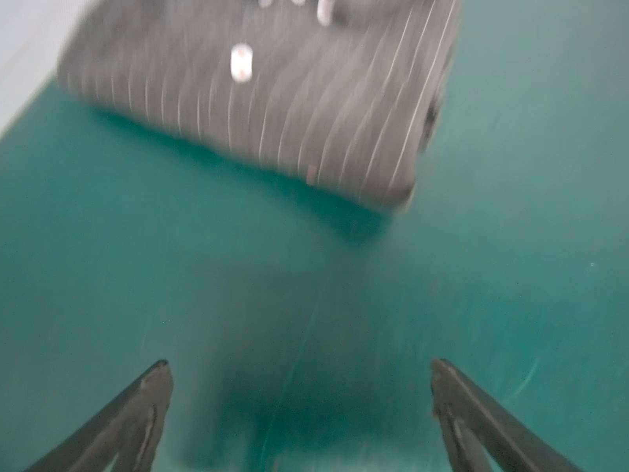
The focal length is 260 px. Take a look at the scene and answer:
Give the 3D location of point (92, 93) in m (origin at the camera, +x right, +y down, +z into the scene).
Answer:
(-0.139, -0.083, 0.156)

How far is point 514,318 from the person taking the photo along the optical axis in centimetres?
14.0

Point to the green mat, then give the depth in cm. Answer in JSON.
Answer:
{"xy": [91, 265], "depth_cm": 13.8}

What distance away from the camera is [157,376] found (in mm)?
85

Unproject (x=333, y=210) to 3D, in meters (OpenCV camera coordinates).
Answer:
(0.011, -0.014, 0.155)

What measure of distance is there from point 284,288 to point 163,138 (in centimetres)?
12.3

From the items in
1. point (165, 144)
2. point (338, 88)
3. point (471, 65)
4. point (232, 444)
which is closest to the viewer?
point (232, 444)

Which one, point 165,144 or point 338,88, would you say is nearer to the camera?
point 338,88

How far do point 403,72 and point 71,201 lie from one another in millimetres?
208

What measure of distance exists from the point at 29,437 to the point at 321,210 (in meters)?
0.168

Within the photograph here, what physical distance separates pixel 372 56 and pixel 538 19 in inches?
6.85

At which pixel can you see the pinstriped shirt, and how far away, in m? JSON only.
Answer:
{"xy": [254, 102], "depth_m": 0.140}

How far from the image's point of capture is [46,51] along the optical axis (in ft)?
0.592

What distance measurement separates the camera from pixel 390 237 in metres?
0.151

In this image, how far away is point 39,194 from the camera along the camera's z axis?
0.151 m

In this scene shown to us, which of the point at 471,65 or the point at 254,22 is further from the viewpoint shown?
the point at 471,65

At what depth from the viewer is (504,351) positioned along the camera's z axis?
134 millimetres

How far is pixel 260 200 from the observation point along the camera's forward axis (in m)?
0.155

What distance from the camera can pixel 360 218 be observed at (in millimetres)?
154
